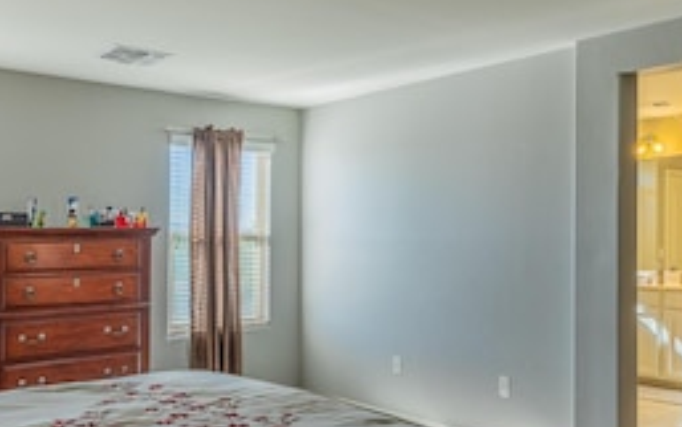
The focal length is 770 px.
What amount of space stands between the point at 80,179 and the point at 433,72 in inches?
101

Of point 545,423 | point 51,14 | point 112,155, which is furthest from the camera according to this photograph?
point 112,155

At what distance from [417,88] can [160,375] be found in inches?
131

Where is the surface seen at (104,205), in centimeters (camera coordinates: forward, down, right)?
(551, -4, -168)

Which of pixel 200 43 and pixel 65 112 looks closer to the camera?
pixel 200 43

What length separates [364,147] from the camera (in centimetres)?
603

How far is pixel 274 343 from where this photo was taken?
21.1ft

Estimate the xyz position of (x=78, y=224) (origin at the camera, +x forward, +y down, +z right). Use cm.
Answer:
(525, 9, -178)

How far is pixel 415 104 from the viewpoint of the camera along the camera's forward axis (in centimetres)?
562

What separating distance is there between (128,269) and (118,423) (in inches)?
115

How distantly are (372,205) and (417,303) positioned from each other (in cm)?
87

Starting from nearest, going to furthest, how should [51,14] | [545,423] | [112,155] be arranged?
[51,14]
[545,423]
[112,155]

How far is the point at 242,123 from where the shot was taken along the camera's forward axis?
6.33m

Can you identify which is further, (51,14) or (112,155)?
(112,155)

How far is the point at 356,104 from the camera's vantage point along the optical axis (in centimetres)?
612

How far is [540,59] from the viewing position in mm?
4825

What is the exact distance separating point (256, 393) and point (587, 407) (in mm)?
2507

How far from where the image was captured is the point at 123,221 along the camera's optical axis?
531 centimetres

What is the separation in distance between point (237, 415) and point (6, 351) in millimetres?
2778

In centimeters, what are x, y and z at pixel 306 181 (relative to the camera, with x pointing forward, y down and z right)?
(659, -25, -29)

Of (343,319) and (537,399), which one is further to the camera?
(343,319)

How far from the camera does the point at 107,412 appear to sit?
232cm

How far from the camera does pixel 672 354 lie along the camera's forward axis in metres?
6.94
